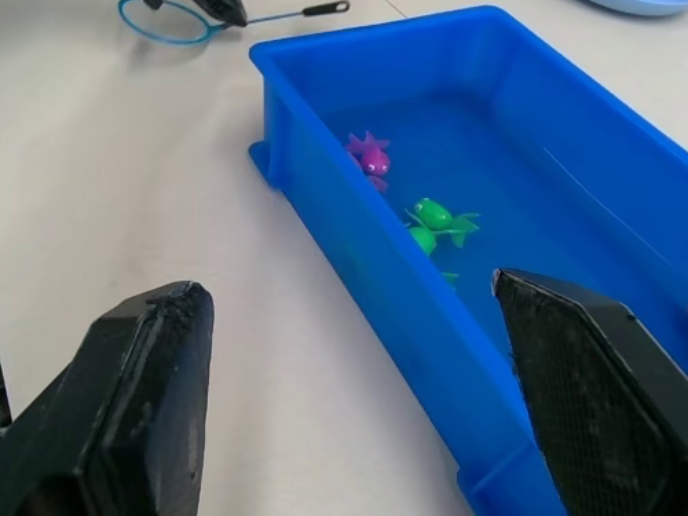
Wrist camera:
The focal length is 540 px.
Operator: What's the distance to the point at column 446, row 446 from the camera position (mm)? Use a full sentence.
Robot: From where the picture was taken, the point at column 446, row 446 is about 275 mm away.
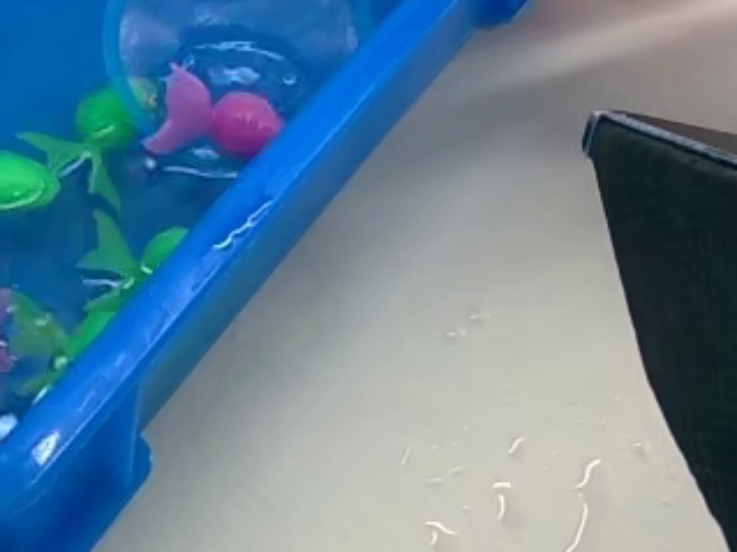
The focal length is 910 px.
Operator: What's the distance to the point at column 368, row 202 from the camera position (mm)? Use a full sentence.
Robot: From where the picture was taken, the point at column 368, row 202 is about 268 mm away.
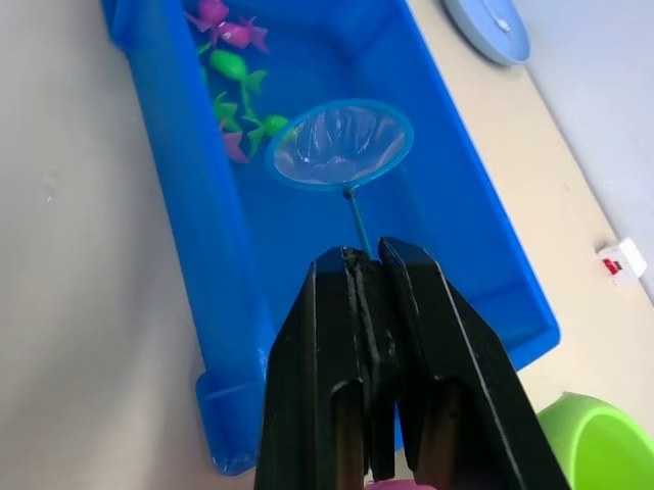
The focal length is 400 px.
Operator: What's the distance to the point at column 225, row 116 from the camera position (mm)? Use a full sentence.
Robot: From where the picture was taken, the point at column 225, row 116 is about 243 mm away.
